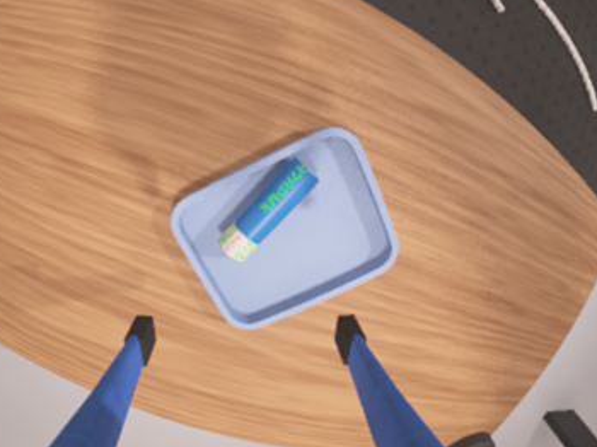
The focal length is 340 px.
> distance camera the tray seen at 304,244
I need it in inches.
About 9.0 inches.
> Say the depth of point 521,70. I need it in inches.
About 8.2 inches.
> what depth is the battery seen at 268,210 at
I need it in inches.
About 7.7 inches.
